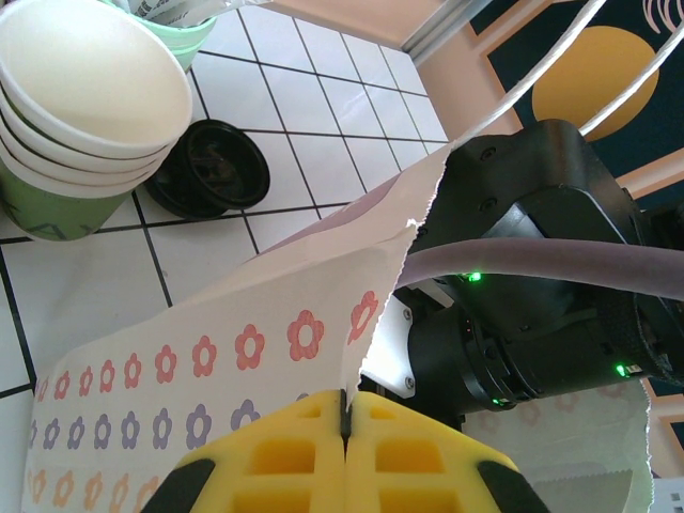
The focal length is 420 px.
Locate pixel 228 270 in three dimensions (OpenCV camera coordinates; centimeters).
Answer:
(-10.3, 1.1, 39.0)

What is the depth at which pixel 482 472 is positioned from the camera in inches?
2.40

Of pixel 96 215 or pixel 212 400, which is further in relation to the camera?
pixel 96 215

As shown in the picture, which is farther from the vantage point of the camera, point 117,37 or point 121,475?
point 117,37

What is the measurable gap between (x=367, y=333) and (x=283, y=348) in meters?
0.031

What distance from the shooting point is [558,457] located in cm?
20.8

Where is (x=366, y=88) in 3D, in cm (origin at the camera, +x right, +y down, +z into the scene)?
(4.1, -27.1, 67.0)

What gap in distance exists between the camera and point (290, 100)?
21.13 inches

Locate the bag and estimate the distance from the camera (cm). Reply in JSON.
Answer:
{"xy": [214, 342], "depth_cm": 13.9}

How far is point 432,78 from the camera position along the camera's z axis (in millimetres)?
859

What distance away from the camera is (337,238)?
131mm

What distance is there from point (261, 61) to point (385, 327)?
438 millimetres

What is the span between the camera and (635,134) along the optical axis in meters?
0.652

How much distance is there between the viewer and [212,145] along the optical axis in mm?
397

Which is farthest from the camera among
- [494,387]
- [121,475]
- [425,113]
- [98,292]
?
[425,113]

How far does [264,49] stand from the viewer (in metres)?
0.541

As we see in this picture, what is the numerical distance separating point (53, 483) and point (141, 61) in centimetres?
23.1

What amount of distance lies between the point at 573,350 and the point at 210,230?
1.042 ft
